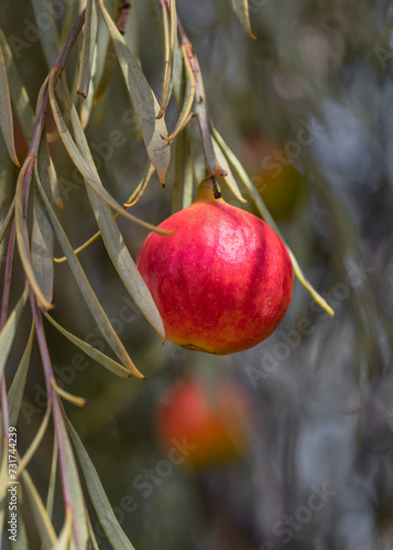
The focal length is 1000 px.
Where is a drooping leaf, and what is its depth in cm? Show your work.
Position in the image: (118, 240)
Edge pixels: (65, 90), (162, 337)
Apparent span = sqrt((162 - 65)^2 + (337 - 90)^2) = 265 px
Physical span: about 3.6 cm
Depth = focal length * physical span / apparent span = 1000 * 3.6 / 265 = 13.6 cm
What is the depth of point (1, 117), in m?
0.14
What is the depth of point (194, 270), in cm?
14.6
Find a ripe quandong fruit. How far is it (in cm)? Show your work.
Position in the image: (216, 276)
Edge pixels: (183, 210), (253, 344)
Apparent span = sqrt((253 - 183)^2 + (344 - 210)^2) = 151 px
Physical span: about 2.3 cm
Depth = focal length * physical span / apparent span = 1000 * 2.3 / 151 = 15.2 cm
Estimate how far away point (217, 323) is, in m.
0.15
